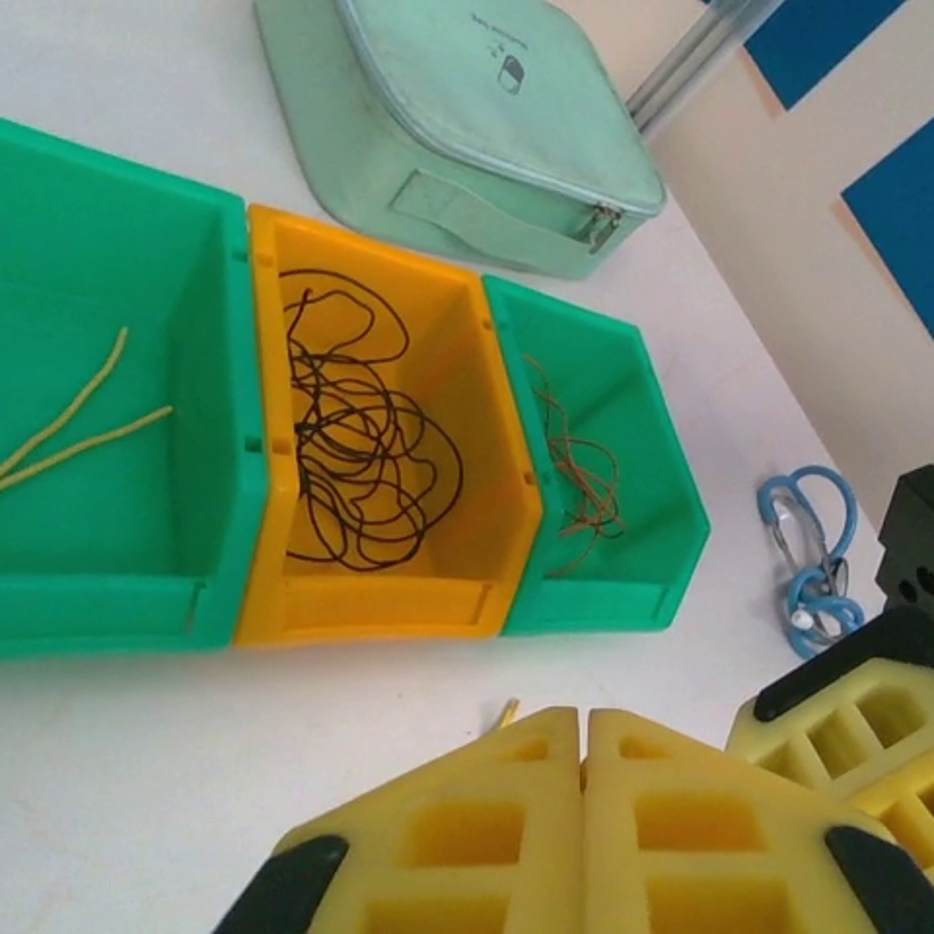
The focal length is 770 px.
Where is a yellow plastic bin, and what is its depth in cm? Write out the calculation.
Position in the image: (331, 283)
Edges: (386, 637), (398, 250)
Span in the image = sqrt((398 - 386)^2 + (637 - 250)^2) = 387 px
Physical span: about 18.0 cm
Depth = focal length * physical span / span in the image = 770 * 18.0 / 387 = 35.8 cm
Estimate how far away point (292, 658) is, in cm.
32.0
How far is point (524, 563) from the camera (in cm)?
34.7
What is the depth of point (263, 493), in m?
0.260
